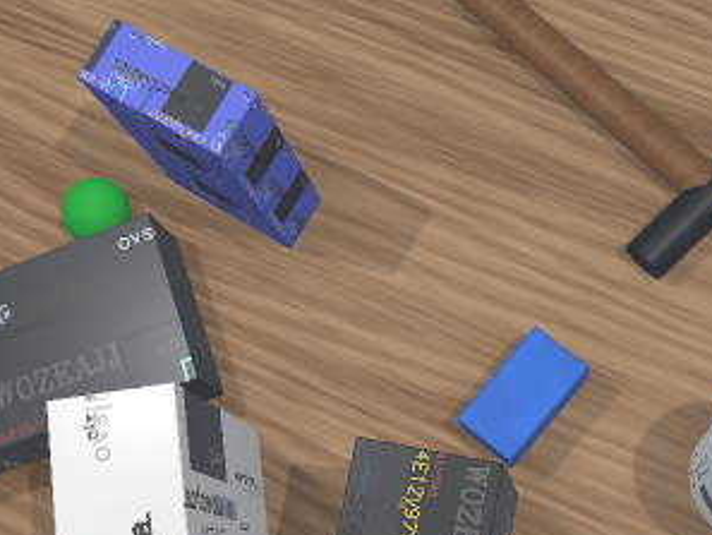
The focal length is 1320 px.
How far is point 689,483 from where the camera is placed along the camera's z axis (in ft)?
2.42

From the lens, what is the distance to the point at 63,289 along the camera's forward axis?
75.9 centimetres

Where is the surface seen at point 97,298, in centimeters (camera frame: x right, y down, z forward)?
(-15.0, 1.8, 75.4)

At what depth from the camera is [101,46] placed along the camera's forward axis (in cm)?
66.4

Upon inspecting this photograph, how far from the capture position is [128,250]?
2.490 feet

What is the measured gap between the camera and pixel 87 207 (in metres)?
0.79

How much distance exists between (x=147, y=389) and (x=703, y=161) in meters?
0.34

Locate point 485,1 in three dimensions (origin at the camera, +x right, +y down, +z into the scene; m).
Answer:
(0.076, -0.157, 0.800)

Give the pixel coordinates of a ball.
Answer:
[94, 207]

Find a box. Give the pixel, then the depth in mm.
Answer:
[154,493], 602 mm

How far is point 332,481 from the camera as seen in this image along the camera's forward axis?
2.516ft

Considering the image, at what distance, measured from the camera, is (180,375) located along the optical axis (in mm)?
735

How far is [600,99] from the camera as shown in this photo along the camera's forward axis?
0.77 m
